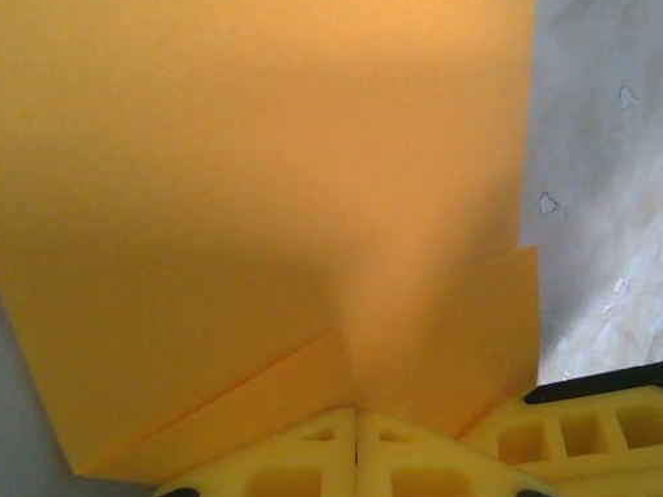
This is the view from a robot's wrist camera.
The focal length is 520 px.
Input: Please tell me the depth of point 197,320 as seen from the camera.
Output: Approximately 67 mm.
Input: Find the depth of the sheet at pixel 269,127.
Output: Approximately 68 mm.
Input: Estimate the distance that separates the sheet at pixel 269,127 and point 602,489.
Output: Approximately 81 mm.
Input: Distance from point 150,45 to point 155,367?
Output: Approximately 38 mm.
